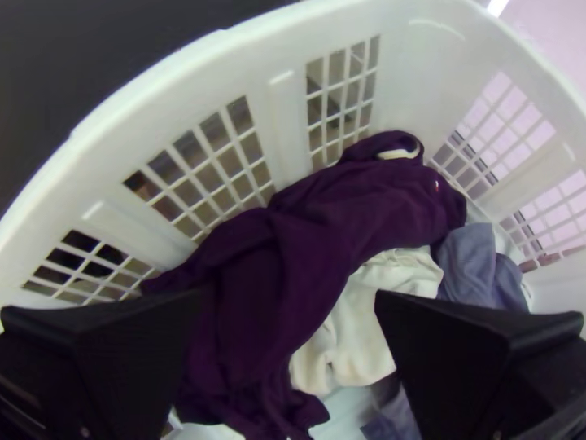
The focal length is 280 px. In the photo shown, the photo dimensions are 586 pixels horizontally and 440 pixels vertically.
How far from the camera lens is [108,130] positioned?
4.93 inches

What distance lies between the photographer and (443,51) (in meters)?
0.20

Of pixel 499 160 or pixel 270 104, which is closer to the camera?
pixel 270 104

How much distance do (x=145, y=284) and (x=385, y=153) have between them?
0.921 feet

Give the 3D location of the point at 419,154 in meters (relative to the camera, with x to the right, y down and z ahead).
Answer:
(0.143, -0.075, 0.289)

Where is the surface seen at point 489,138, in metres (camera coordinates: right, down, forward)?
(0.208, -0.087, 0.235)

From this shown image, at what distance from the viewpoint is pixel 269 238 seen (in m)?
0.23

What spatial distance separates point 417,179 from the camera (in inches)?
10.45

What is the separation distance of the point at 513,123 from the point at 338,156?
19.4 centimetres

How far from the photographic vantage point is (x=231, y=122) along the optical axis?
0.18 metres

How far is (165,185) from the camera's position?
0.18 metres

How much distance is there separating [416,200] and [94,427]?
287 millimetres

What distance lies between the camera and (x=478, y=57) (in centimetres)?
18.5

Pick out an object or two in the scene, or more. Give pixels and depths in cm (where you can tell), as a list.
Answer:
- cream cloth [351, 333]: 20.8 cm
- blue-grey cloth [475, 265]: 22.2 cm
- dark cloth [287, 253]

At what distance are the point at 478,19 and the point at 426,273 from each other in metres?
0.24

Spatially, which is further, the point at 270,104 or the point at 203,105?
the point at 270,104

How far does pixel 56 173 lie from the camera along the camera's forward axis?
116 millimetres

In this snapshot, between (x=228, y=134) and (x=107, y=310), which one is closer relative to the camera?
(x=107, y=310)
